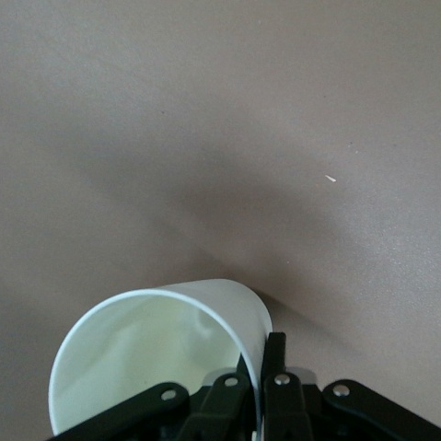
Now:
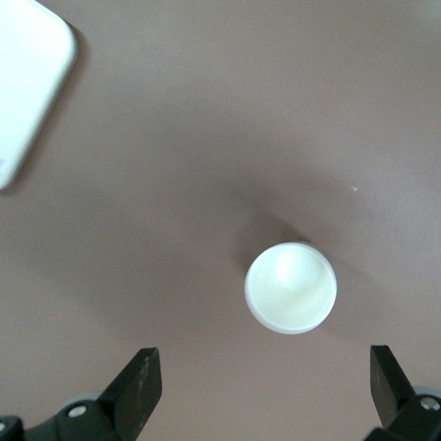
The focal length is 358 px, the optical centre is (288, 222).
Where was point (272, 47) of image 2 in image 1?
out of view
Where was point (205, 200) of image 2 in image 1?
[52, 192]
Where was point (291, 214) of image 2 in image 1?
[211, 223]
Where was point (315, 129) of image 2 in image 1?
[259, 67]
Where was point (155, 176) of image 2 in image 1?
out of view
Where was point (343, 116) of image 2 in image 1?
[311, 45]
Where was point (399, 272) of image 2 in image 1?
[406, 334]
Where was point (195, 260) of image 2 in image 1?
[29, 304]
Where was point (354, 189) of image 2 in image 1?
[328, 178]
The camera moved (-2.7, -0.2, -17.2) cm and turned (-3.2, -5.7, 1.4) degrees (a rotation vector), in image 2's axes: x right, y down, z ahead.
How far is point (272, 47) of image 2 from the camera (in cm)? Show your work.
In image 1: out of view, so can't triangulate
Estimated depth ~ 36.5 cm
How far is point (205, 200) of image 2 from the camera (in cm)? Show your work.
In image 1: (52, 192)
Lens distortion: small
Without the rotation = (52, 192) rotated by (3.2, 5.7, -1.4) degrees = (98, 179)
Parallax in x = 98 - 205 = -107 px
Pixels from centre = 98 - 288 = -190 px
Depth = (focal length * move right - pixels from centre * move ahead) / parallax = (358 * (-2.7) - (-190) * (-17.2)) / (-107) = (-966.6 - 3268) / (-107) = -4234.6 / (-107) = 39.6 cm
